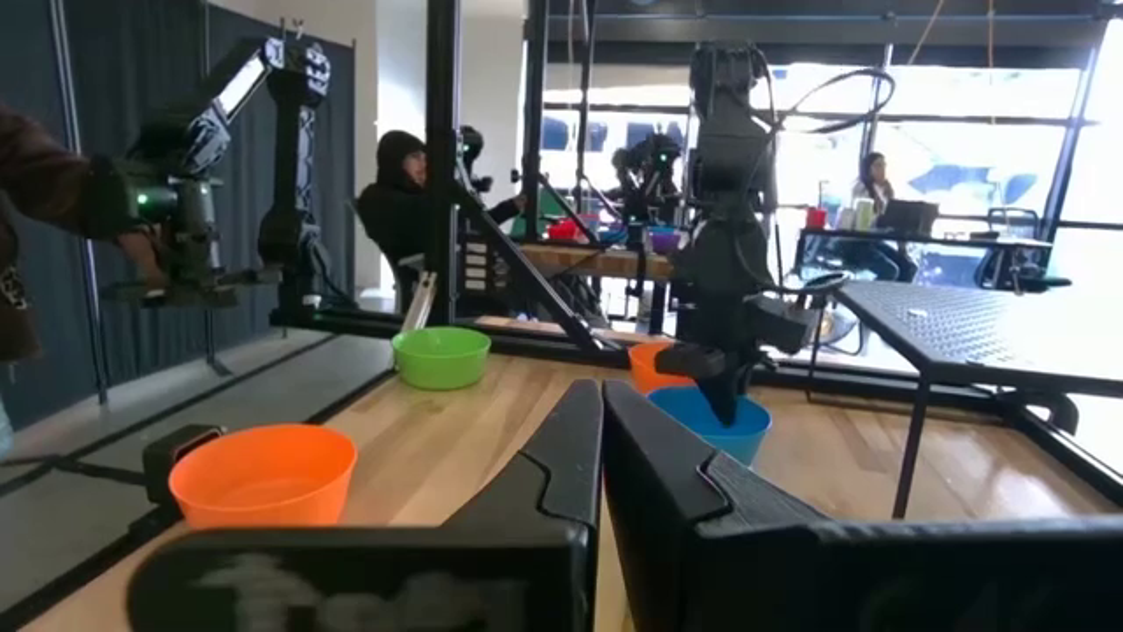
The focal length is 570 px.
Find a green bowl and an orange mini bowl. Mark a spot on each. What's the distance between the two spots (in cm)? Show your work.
Green bowl: pixel (439, 351), depth ≈ 72.7 cm
Orange mini bowl: pixel (267, 476), depth ≈ 43.6 cm
Offset in the image plane ≈ 10.5 cm
Depth offset = 72.7 − 43.6 = 29.1 cm
Straight-line distance = √(offset in the image plane² + depth offset²) = √(10.5² + 29.1²) = 30.9 cm
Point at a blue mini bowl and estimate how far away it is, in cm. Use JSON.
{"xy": [679, 401], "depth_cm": 53.8}
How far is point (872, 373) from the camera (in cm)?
75.1
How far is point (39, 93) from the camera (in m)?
2.01
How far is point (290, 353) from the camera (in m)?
3.19
